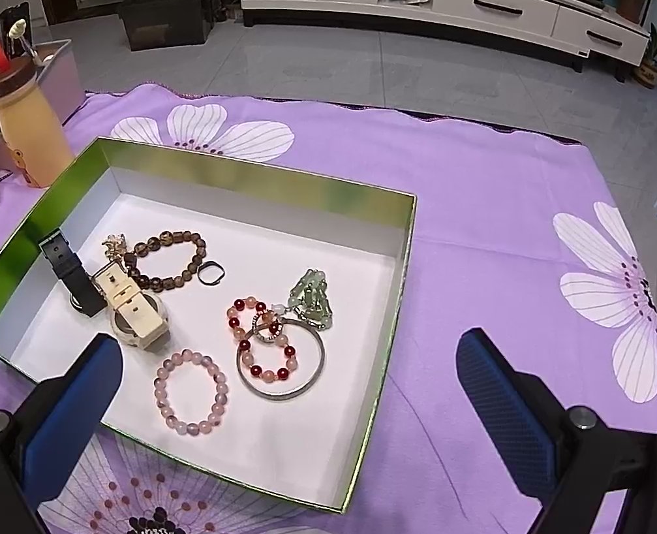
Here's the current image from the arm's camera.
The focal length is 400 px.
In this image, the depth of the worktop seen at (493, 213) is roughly 0.37 meters.
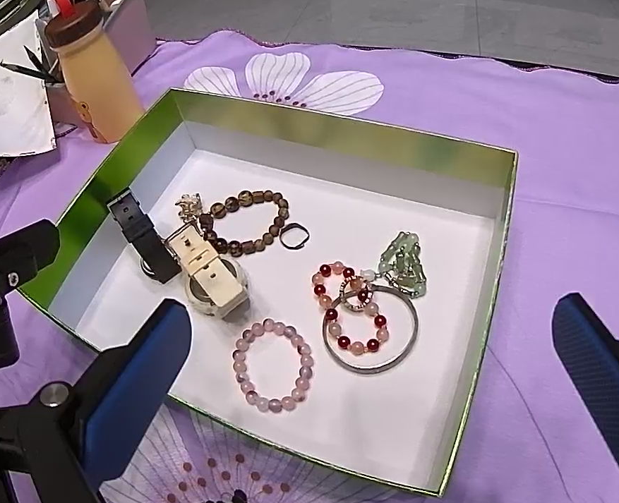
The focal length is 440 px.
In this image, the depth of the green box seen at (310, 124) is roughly 0.30 meters.
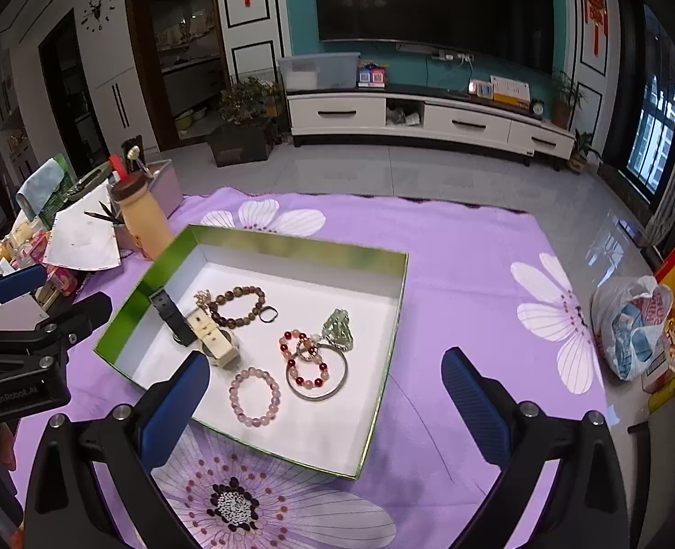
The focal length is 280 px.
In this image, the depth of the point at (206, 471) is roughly 0.19 meters.
